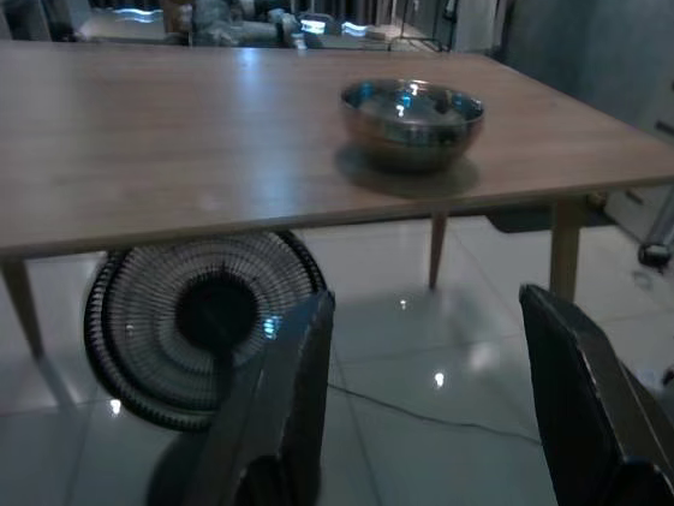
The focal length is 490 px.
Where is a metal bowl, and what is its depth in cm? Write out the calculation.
Pixel: (410, 124)
Edges: (346, 125), (481, 125)
Apparent size = 481 - 346 = 135 px
True size: about 14.4 cm
Depth = focal length * true size / apparent size = 490 * 14.4 / 135 = 52.3 cm
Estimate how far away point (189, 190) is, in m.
0.461
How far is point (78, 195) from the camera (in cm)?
43.9
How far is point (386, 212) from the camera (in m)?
0.471
